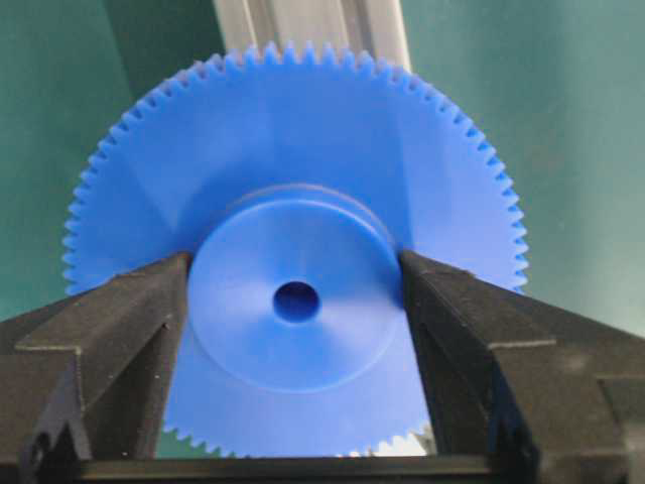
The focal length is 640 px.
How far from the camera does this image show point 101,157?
0.527ft

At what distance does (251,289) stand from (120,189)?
42 millimetres

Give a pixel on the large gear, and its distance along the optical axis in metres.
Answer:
(293,202), 0.151 metres

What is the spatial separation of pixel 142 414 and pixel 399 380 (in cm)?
7.3

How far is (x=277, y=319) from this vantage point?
163mm

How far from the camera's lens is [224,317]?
16.3cm

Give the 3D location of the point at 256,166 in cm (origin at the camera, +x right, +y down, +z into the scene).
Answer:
(-1.4, -1.8, 16.1)

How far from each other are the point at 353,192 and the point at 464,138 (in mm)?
30

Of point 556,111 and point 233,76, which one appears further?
point 556,111

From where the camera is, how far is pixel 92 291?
12.9cm

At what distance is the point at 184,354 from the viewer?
0.572 ft

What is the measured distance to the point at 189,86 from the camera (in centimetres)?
15.4

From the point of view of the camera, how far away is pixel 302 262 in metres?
0.158

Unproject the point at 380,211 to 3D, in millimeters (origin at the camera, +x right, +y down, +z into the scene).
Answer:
(18, -7, 165)

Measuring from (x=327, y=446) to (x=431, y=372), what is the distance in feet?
0.202

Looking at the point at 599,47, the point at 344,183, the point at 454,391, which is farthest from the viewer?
the point at 599,47

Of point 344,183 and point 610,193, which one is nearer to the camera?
point 344,183

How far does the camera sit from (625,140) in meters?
0.228
